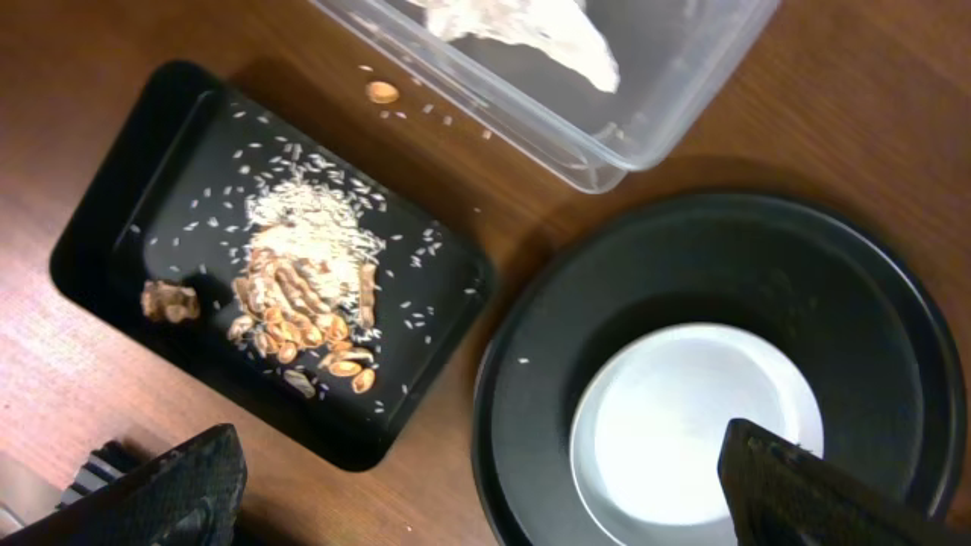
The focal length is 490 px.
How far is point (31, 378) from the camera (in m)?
0.386
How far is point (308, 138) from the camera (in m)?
0.358
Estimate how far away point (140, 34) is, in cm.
36.2
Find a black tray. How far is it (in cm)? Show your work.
Position in the image: (187, 129)
Edge pixels: (105, 163), (434, 375)
Apparent size = √((434 - 105)² + (375 - 163)²) = 391 px
Physical size ≈ 27.3 cm
Depth = focal length × physical size / apparent size = 490 × 27.3 / 391 = 34.2 cm
